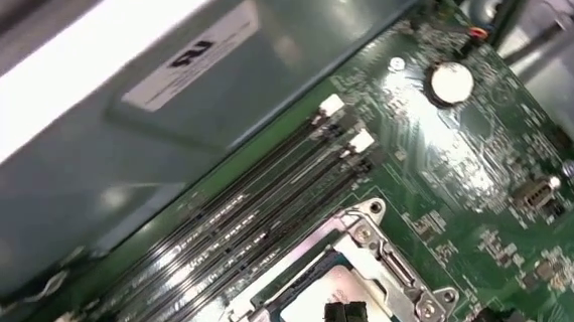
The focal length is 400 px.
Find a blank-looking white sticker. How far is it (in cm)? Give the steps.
Position in the image: (213, 45)
Opposite edges: (136, 106), (256, 11)
Size in pixels = sqrt((256 - 136)^2 + (106 - 11)^2) = 153 px
True size: about 3.1 cm
Distance from the camera = focal length * true size / size in pixels = 400 * 3.1 / 153 = 8.1 cm
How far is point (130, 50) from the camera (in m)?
0.064
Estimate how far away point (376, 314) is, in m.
0.182
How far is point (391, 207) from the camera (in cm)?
19.3
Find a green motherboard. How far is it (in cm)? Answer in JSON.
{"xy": [457, 172], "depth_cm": 19.5}
